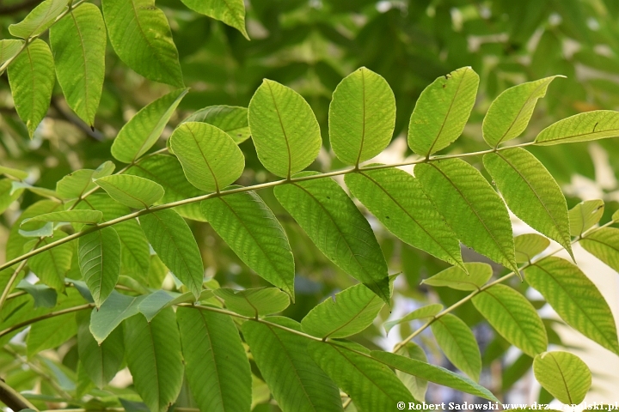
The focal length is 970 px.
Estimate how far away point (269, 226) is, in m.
0.609
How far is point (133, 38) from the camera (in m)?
0.693
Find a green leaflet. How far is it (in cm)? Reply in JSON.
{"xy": [336, 230], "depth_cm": 60.3}
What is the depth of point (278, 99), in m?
0.573
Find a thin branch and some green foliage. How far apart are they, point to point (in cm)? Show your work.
Thin branch: at (486, 287), depth ≈ 72.4 cm
Green foliage: at (361, 117), depth ≈ 58.7 cm
Offset in the image plane ≈ 15.3 cm
Depth offset = 72.4 - 58.7 = 13.7 cm
Straight-line distance = √(offset in the image plane² + depth offset²) = √(15.3² + 13.7²) = 20.5 cm
